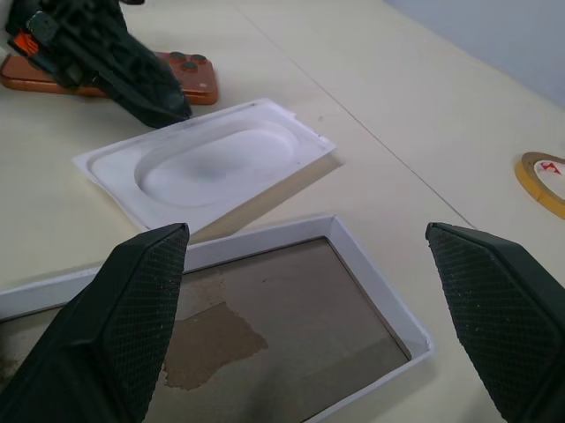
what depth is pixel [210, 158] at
24.9 cm
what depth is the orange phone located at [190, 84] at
29.6 cm
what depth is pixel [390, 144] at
32.1 cm
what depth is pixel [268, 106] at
31.4 cm
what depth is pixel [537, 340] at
6.0 cm
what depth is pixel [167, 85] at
23.4 cm
